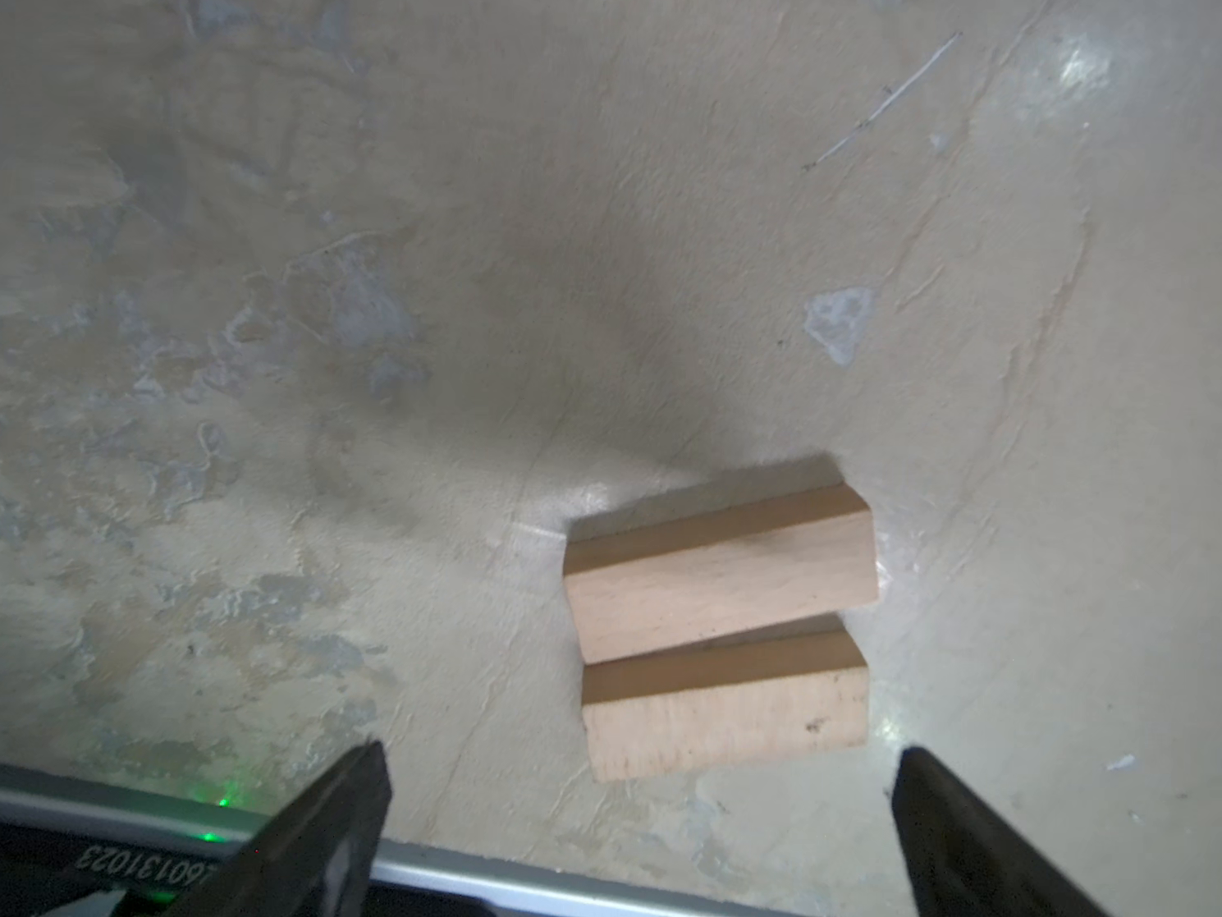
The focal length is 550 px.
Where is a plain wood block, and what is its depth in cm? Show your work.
Position in the image: (729, 571)
Edge pixels: (570, 607), (874, 539)
Span in pixels = √((874 − 570)² + (607 − 539)²) = 312 px
Real span ≈ 7.5 cm
Depth = focal length × real span / span in pixels = 550 × 7.5 / 312 = 13.2 cm
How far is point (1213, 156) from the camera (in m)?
0.127
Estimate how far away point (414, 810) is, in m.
0.164
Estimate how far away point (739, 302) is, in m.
0.130
